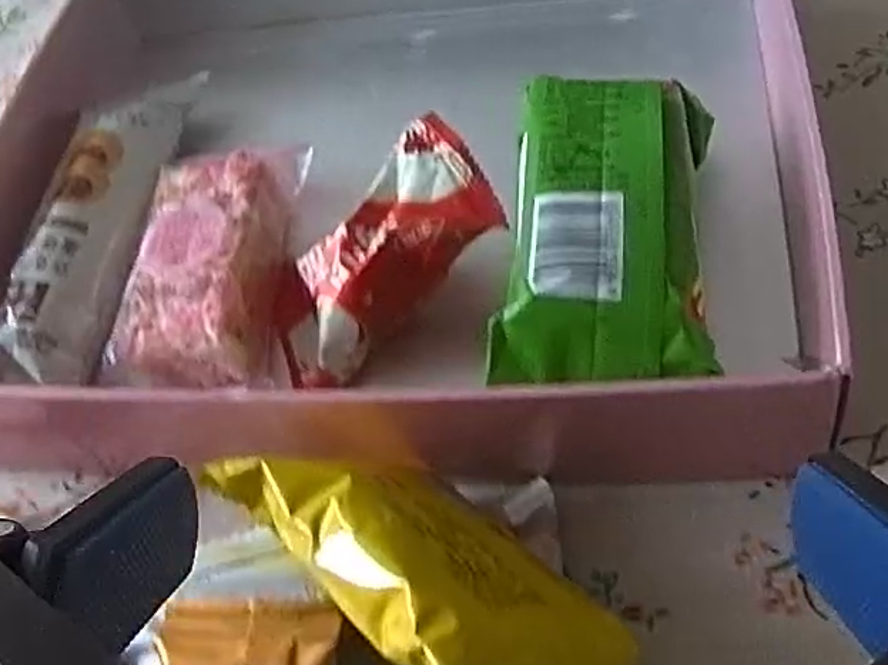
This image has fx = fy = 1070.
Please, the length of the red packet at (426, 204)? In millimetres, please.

72 millimetres.

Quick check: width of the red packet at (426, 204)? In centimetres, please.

2.9 centimetres.

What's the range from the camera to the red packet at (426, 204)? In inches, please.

10.8 inches.

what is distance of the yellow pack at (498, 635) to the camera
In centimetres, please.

17.5 centimetres.

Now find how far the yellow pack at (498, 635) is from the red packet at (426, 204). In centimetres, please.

12.6 centimetres.

